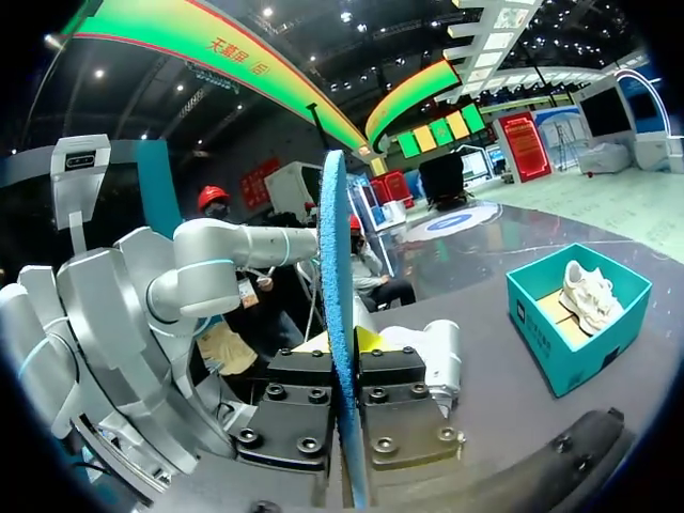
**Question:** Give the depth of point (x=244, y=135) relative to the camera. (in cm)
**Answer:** Somewhere near 683.6 centimeters.

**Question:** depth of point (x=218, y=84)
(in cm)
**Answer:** It's 410.7 centimeters away.

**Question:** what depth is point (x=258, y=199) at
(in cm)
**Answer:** I'd say 709.2 centimeters.

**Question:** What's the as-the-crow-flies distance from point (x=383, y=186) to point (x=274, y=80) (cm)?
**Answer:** Somewhere around 507.2 centimeters.

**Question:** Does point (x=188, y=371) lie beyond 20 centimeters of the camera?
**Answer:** yep

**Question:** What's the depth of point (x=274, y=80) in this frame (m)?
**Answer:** About 4.647 meters from the camera.

